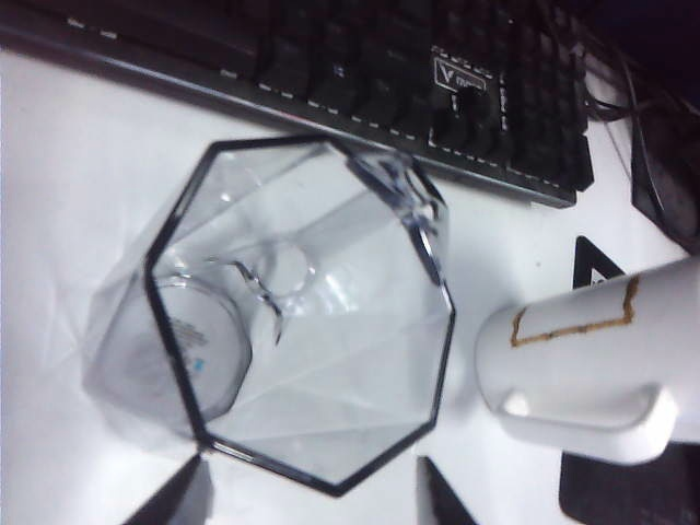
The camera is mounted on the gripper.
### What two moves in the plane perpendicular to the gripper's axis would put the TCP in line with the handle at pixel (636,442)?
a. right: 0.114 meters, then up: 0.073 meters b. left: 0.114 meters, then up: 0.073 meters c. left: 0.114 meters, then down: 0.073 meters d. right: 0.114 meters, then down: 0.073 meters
d.

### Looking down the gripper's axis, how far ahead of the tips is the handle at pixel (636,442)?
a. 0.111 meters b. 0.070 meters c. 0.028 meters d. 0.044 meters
b.

